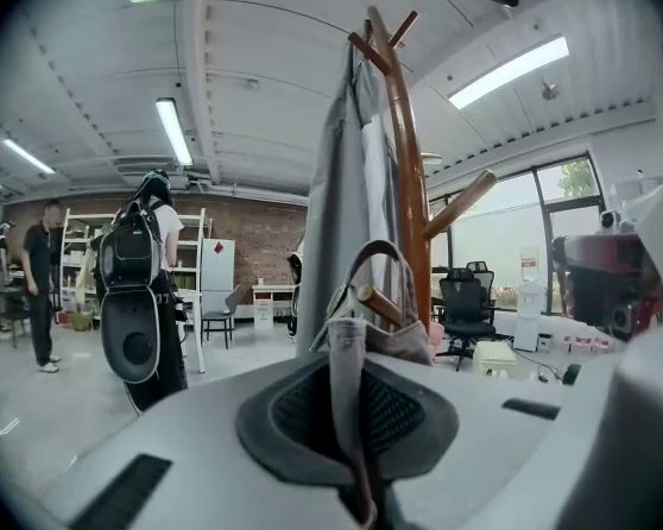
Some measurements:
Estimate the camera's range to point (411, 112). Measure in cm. 19.4 cm
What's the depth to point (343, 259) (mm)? 227 mm
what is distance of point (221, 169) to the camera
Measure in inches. 117.3 in
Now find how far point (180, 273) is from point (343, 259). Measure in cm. 372.5 cm
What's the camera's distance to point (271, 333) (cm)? 280.1 cm
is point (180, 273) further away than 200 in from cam no
